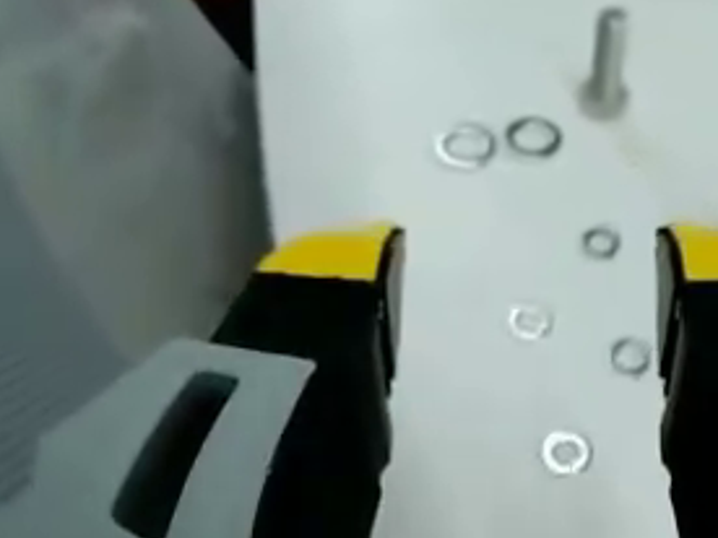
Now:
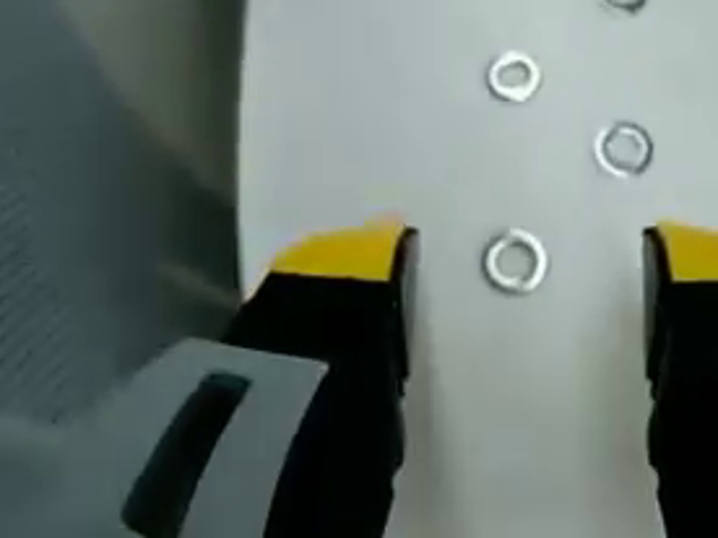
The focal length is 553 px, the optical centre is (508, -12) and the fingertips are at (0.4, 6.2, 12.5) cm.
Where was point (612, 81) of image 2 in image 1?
[607, 311]
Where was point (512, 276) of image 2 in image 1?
[564, 465]
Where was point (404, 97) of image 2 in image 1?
[443, 348]
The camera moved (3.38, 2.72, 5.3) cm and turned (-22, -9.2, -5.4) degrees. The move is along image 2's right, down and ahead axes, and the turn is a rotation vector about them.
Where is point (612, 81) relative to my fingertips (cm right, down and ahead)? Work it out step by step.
In image 1: (607, 311)
Lens distortion: too large to triangulate
Depth ≈ 18.4 cm
Right of the camera ≈ 3.6 cm
Down from the camera ≈ 3.2 cm
From the fingertips = (right, down, depth) - fingertips = (3.6, 3.2, 18.4) - (0.4, 6.2, 12.5) = (3.2, -3.0, 5.9) cm
Between the fingers? no
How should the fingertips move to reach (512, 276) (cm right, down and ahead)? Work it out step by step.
In image 1: (564, 465)
Lens distortion: large, but it mostly cancels out here
Without the rotation = (564, 465) rotated by (22, 9.2, 5.4) degrees = (607, 188)
Parallax in x = 607 - 512 = 95 px
Pixels from centre = 607 - 508 = 99 px
Depth = (focal length * move right - pixels from centre * move ahead) / parallax = (553 * 3.38 - 99 * 5.3) / 95 = (1869.14 - 524.7) / 95 = 1344.44 / 95 = 14.2 cm
Right of the camera ≈ 0.1 cm
Down from the camera ≈ 8.3 cm
From the fingertips = (right, down, depth) - fingertips = (0.1, 8.3, 14.2) - (0.4, 6.2, 12.5) = (-0.3, 2.1, 1.7) cm
Between the fingers? no
